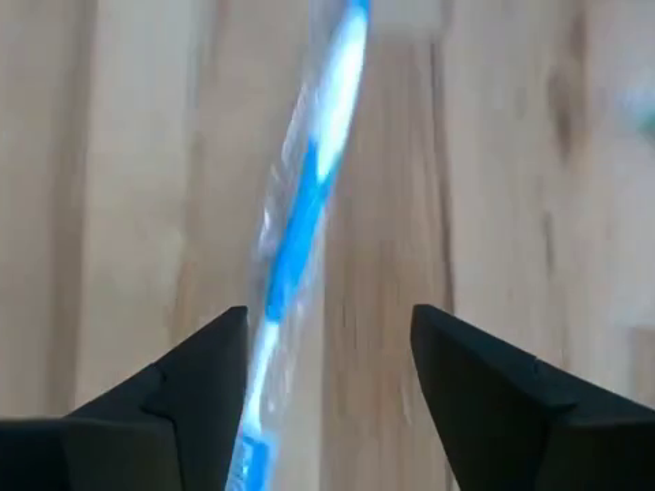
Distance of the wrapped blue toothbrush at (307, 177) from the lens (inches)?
The wrapped blue toothbrush at (307, 177) sits about 5.8 in away.

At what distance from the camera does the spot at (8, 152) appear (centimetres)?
Maybe 15.2 cm.

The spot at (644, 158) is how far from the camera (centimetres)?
Roughly 15.4 cm from the viewpoint.

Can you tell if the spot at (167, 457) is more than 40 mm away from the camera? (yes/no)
yes

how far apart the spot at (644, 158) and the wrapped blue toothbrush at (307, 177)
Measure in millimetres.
I get 112 mm.

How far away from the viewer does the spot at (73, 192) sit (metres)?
About 0.150 m from the camera.

